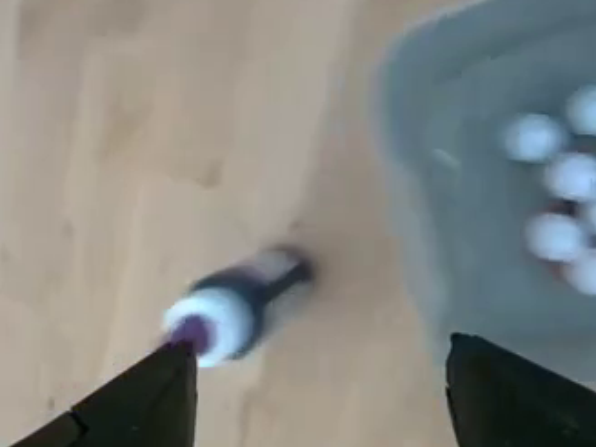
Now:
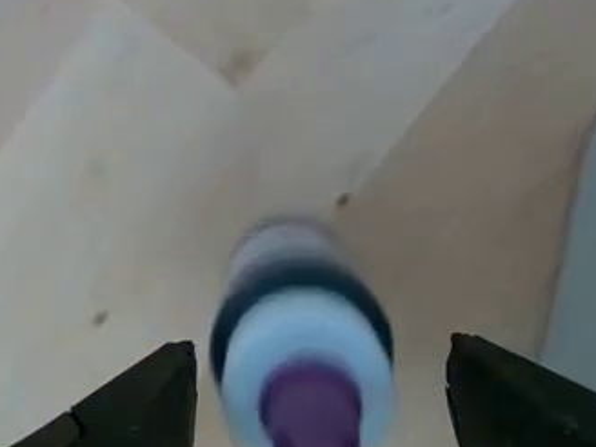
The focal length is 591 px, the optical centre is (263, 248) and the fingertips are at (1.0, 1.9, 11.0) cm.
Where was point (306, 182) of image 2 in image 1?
[267, 224]
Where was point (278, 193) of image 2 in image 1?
[255, 236]
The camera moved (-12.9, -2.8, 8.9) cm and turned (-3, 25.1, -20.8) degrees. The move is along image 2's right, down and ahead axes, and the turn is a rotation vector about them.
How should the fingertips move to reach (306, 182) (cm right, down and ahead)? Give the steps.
Match in image 1: (267, 224)
Lens distortion: small
Corrected for the turn = (267, 224) rotated by (3, -25.1, 20.8) degrees = (13, 142)
Disparity in x = 13 − 306 = -293 px
Pixels from centre = 13 − 263 = -250 px
Depth = (focal length × move right − pixels from centre × move ahead) / disparity = (591 × (-12.9) − (-250) × 8.9) / (-293) = (-7623.9 − (-2225)) / (-293) = -5398.9 / (-293) = 18.4 cm
Right of the camera = (x − centre x) × depth / focal length = (306 − 263) × 18.4 / 591 = 1.3 cm
Down from the camera = (y − centre y) × depth / focal length = (182 − 248) × 18.4 / 591 = -2.1 cm
From the fingertips = (right, down, depth) − fingertips = (1.3, -2.1, 18.4) − (1.0, 1.9, 11.0) = (0.3, -4.0, 7.4) cm
Between the fingers? no
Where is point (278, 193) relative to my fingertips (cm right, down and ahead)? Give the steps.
Match in image 1: (255, 236)
Lens distortion: small
Corrected for the turn = (255, 236) rotated by (3, -25.1, 20.8) degrees = (-6, 149)
Disparity in x = -6 − 278 = -284 px
Pixels from centre = -6 − 263 = -269 px
Depth = (focal length × move right − pixels from centre × move ahead) / disparity = (591 × (-12.9) − (-269) × 8.9) / (-284) = (-7623.9 − (-2394.1)) / (-284) = -5229.8 / (-284) = 18.4 cm
Right of the camera = (x − centre x) × depth / focal length = (278 − 263) × 18.4 / 591 = 0.5 cm
Down from the camera = (y − centre y) × depth / focal length = (193 − 248) × 18.4 / 591 = -1.7 cm
From the fingertips = (right, down, depth) − fingertips = (0.5, -1.7, 18.4) − (1.0, 1.9, 11.0) = (-0.5, -3.6, 7.4) cm
Between the fingers? no
